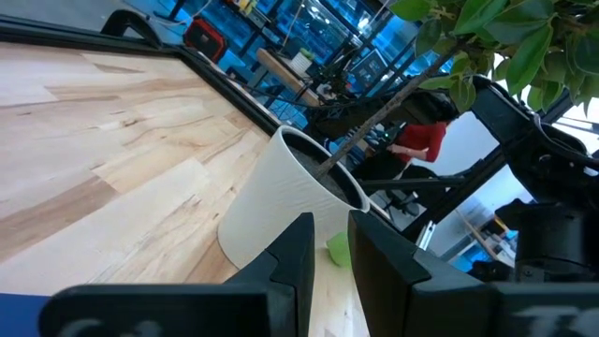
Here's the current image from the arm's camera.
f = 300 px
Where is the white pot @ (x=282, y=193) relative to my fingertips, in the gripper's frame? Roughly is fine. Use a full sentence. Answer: The gripper should go 0.03 m to the left, 0.06 m down and 0.17 m forward.
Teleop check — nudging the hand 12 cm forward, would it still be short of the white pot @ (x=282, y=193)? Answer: yes
